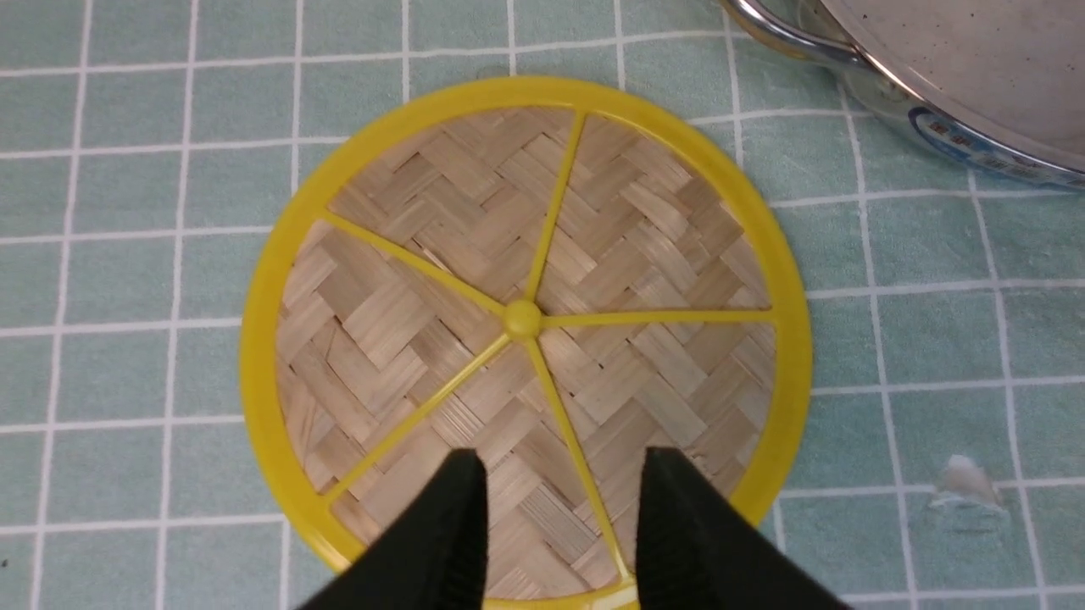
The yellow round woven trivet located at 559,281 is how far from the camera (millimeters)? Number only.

284

